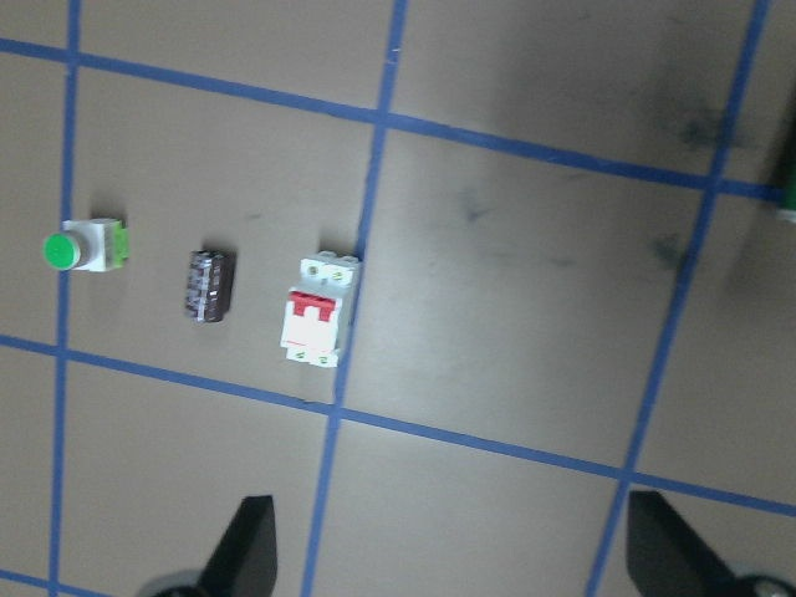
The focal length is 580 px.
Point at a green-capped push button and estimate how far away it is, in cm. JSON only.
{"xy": [62, 249], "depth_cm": 42.3}
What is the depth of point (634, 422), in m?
0.464
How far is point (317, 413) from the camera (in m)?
0.484
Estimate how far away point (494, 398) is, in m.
0.468
